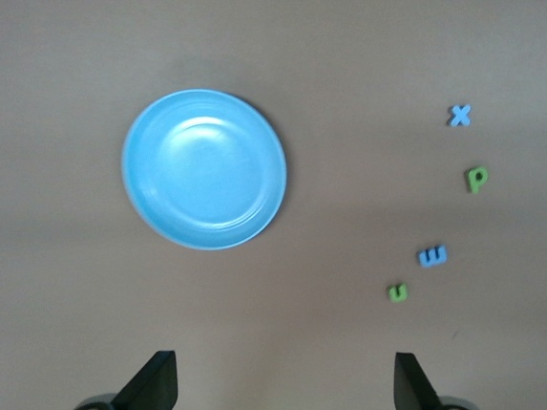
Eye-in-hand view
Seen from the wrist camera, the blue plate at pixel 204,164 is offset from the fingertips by 12cm to the left.
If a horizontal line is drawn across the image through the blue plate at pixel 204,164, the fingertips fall below it.
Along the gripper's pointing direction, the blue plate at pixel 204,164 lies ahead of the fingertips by 32cm.
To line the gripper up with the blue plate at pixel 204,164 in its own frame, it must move 12cm up.
